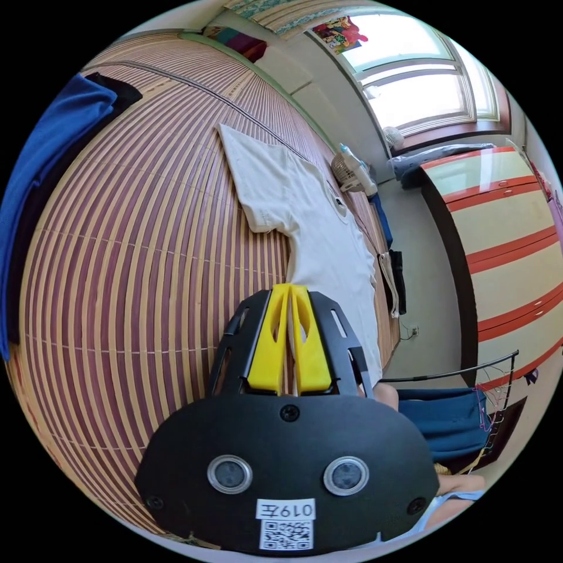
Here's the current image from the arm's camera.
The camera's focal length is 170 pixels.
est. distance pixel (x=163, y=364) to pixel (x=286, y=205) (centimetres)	26
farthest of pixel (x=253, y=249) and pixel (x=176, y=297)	pixel (x=253, y=249)
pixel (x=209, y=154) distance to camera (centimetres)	17
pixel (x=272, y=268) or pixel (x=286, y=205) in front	pixel (x=272, y=268)
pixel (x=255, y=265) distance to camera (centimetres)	19
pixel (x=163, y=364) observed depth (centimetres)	10
